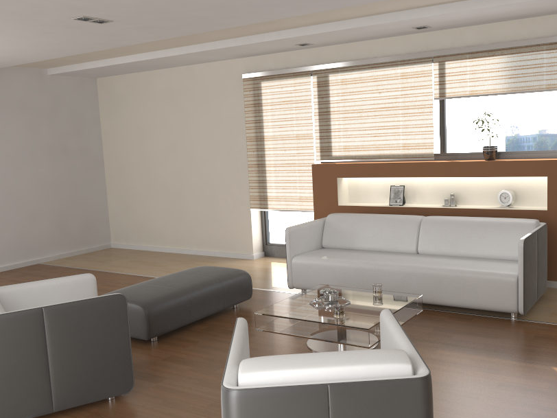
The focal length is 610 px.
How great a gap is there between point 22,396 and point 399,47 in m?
4.80

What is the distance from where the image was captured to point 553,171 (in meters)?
5.50

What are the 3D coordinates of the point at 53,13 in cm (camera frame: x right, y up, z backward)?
(-167, 145, -462)

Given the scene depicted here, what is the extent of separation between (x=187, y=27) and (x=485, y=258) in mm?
3321

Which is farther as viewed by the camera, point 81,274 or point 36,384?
point 81,274

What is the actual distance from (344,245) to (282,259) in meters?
1.65

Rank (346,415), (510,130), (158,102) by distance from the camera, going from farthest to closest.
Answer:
1. (158,102)
2. (510,130)
3. (346,415)

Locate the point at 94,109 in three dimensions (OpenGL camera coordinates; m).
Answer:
(-2.68, 1.45, -9.03)

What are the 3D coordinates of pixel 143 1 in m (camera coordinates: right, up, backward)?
(-0.94, 1.46, -4.33)

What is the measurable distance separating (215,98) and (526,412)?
5682 millimetres

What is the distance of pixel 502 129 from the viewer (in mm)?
6050

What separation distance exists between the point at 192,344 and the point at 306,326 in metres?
1.04

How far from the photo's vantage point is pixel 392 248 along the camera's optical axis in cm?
583

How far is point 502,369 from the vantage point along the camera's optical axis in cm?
377

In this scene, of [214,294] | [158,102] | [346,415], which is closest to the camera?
[346,415]

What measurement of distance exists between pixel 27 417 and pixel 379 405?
220 cm

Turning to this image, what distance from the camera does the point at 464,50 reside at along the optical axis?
589 centimetres

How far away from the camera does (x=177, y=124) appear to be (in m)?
8.25

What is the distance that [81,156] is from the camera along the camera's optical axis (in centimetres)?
888

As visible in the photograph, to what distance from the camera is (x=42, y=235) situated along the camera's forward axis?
8.39 metres

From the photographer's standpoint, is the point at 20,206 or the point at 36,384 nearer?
the point at 36,384

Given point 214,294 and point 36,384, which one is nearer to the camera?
point 36,384

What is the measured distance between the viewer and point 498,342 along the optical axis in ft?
14.0
